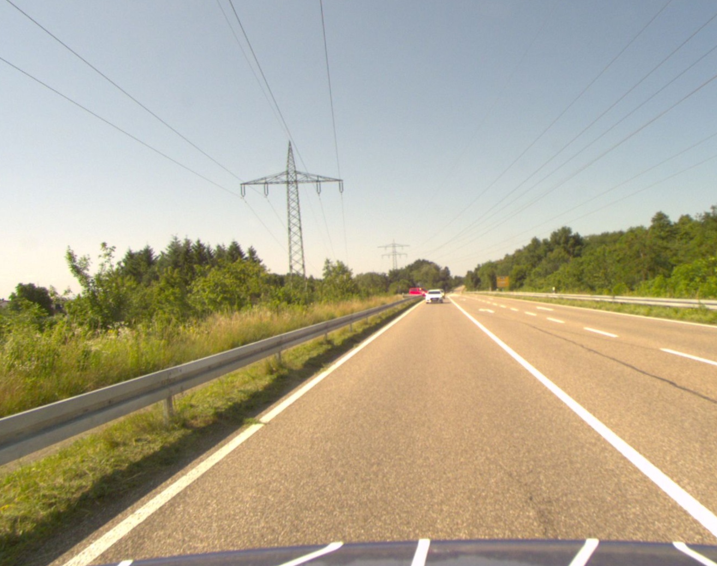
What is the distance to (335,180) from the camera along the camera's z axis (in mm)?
75865

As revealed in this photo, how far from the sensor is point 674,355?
32.2 ft

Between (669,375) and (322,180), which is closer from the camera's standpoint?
(669,375)

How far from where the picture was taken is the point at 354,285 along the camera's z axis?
183 feet

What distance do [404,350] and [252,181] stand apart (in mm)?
66537

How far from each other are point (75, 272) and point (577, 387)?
24469mm

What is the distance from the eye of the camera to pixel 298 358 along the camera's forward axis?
1215cm

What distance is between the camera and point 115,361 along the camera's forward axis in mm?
11454

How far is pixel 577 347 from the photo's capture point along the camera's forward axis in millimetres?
11819

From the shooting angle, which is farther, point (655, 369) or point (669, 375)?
point (655, 369)

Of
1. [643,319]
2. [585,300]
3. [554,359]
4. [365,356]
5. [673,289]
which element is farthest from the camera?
[585,300]

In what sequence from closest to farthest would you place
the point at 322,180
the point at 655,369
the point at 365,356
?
1. the point at 655,369
2. the point at 365,356
3. the point at 322,180

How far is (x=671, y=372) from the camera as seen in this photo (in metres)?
8.15

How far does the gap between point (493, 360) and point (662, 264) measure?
3382 cm

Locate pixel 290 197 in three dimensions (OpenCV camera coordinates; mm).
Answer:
(-9271, -12462, 75230)

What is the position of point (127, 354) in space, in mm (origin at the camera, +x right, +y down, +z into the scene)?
(-4801, 1549, 11428)

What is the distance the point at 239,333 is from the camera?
16850mm

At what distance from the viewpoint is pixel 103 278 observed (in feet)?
89.3

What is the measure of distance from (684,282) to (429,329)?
17616mm

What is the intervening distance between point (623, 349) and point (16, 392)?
12033 millimetres

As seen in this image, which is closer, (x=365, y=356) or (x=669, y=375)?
(x=669, y=375)

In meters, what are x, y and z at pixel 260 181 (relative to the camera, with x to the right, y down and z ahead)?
(-13.57, -14.82, 75.58)

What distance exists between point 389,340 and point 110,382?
824cm
